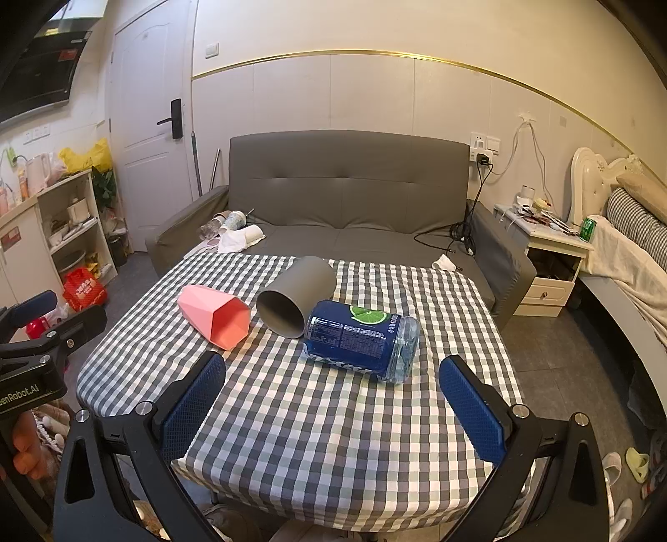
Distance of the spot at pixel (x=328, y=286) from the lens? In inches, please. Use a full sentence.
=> From the viewpoint of this photo, the spot at pixel (x=328, y=286) is 13.2 inches away.
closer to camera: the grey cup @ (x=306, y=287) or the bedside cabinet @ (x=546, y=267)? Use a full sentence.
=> Between the grey cup @ (x=306, y=287) and the bedside cabinet @ (x=546, y=267), the one that comes first in depth is the grey cup.
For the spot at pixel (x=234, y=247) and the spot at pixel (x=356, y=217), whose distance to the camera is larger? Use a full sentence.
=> Comparing the spot at pixel (x=234, y=247) with the spot at pixel (x=356, y=217), the object at greater depth is the spot at pixel (x=356, y=217).
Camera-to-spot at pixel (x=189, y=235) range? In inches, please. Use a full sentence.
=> The distance between the lens and the spot at pixel (x=189, y=235) is 38.2 inches.
